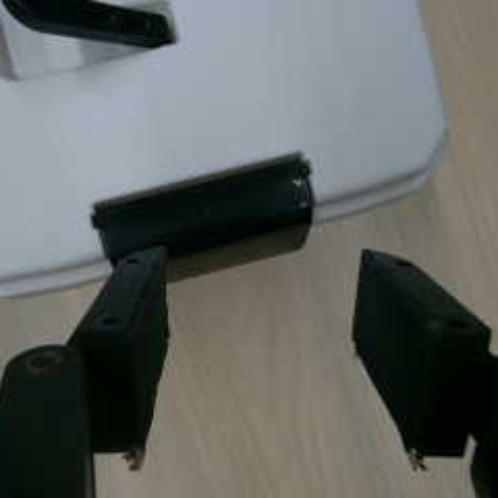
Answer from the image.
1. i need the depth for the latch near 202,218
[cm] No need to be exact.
I'd say 14 centimetres.
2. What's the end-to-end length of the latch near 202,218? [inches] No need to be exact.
About 3 inches, I think.
